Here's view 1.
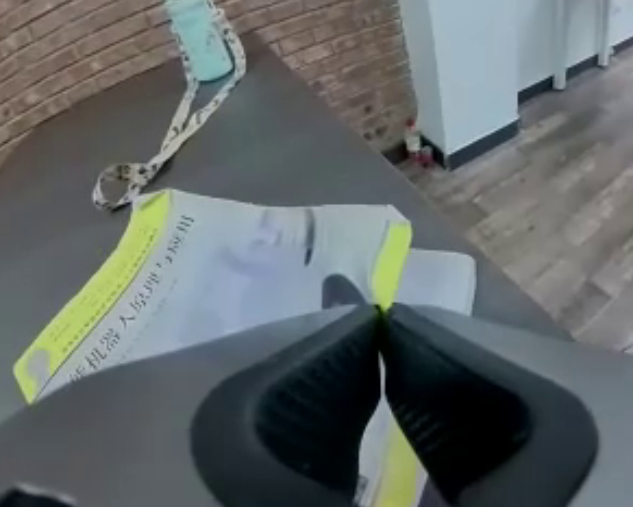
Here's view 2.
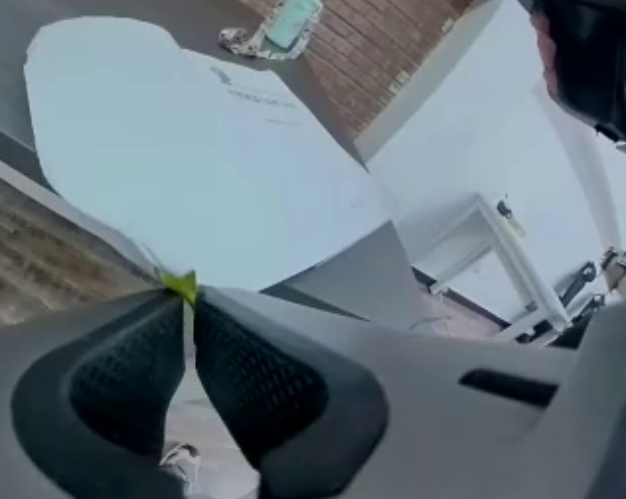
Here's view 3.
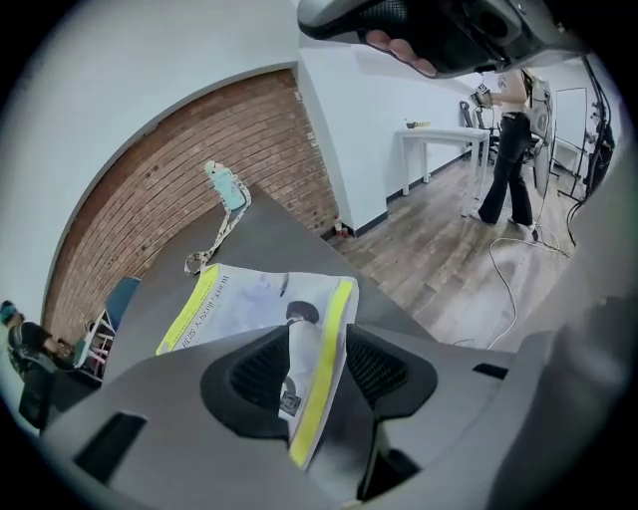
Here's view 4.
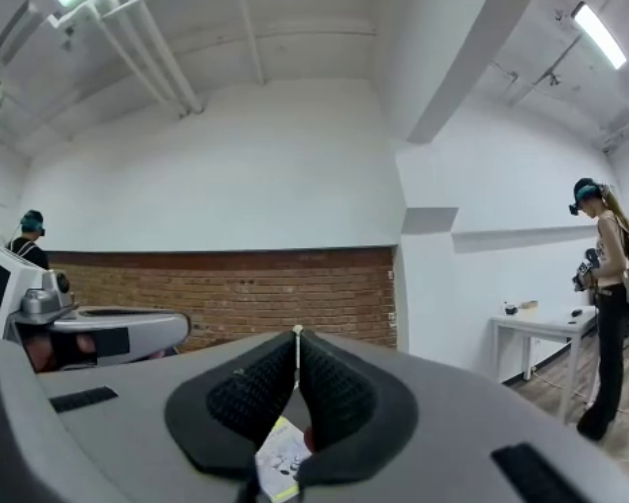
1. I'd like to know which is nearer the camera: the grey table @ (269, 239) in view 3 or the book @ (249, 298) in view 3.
the book
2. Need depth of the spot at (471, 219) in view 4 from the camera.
159.2 centimeters
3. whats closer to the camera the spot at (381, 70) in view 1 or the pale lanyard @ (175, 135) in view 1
the pale lanyard @ (175, 135) in view 1
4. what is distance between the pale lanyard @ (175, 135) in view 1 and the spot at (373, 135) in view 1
116.9 centimeters
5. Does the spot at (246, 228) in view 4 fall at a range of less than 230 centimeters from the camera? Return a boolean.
true
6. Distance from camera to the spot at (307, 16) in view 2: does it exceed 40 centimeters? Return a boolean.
true
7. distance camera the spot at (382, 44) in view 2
129.9 centimeters
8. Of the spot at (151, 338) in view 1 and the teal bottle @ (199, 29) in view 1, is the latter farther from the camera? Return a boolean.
true
